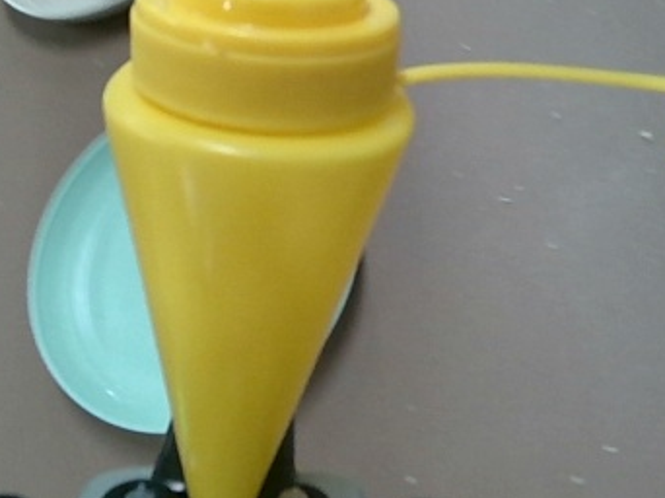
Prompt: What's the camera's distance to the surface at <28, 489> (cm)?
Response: Roughly 42 cm.

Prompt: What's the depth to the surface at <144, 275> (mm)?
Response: Roughly 113 mm.

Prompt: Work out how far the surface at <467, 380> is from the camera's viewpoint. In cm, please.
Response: Roughly 37 cm.

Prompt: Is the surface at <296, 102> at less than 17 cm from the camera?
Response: Yes.

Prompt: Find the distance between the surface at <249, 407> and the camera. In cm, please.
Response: Roughly 12 cm.

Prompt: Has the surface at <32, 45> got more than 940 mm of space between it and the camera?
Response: No.

